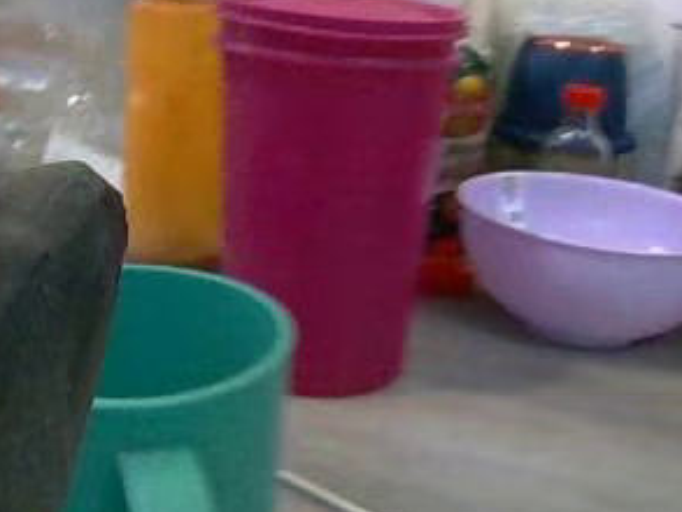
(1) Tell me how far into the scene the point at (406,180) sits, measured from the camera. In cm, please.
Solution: ~39 centimeters
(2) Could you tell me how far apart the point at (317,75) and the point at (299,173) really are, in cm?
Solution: ~4 centimeters
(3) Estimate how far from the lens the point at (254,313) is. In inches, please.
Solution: ~10 inches
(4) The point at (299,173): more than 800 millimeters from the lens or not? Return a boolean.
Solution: false
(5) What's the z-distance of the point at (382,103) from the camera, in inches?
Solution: ~14 inches
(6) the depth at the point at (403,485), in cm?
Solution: ~35 centimeters
